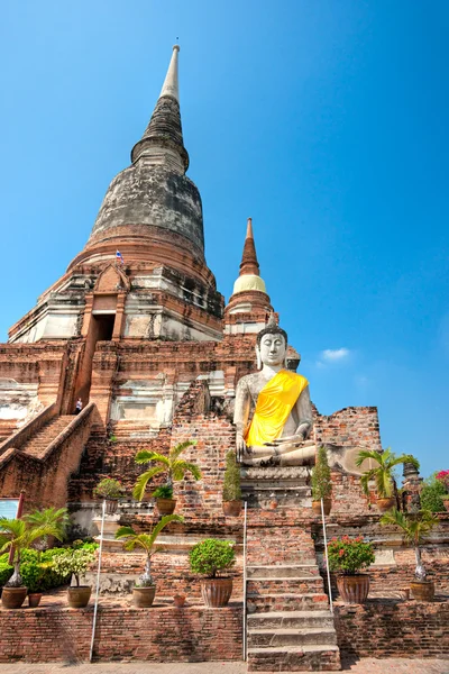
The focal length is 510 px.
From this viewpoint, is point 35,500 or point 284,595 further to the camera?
point 35,500

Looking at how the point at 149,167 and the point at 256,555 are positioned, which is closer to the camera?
the point at 256,555

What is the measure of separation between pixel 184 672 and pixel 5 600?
2644 millimetres

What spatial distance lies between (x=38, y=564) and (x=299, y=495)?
4.28m

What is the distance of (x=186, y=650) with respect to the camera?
5.95 metres

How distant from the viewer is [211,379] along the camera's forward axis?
51.9 feet

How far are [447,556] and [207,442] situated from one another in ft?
14.5

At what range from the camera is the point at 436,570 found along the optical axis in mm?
7809

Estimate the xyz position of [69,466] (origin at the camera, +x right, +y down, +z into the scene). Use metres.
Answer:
(-3.74, 3.12, 12.28)

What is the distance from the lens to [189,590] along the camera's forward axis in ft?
23.9

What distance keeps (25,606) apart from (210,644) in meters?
2.68

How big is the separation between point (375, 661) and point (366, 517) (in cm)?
244

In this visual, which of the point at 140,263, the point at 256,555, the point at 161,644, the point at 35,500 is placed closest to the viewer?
the point at 161,644

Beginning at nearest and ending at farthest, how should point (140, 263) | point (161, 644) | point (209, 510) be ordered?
point (161, 644) < point (209, 510) < point (140, 263)

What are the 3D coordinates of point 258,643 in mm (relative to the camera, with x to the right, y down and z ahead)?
(380, 3394, 5668)

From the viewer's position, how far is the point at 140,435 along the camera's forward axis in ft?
48.8

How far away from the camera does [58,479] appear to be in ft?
38.0

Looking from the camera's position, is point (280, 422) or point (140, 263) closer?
point (280, 422)

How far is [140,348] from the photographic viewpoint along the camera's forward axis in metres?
16.3

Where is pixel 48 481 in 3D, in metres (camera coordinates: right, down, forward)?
(-3.81, 3.13, 11.07)

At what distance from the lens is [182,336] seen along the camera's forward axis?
63.5 feet

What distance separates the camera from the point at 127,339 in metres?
17.8

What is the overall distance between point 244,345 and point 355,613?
1049 centimetres
